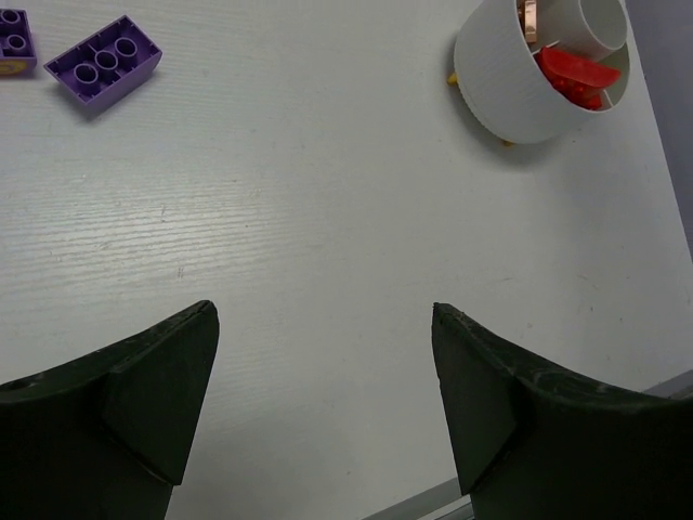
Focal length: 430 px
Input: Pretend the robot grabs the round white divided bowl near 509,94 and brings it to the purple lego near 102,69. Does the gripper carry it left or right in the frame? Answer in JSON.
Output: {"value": "left"}
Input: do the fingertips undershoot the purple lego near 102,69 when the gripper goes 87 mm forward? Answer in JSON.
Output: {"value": true}
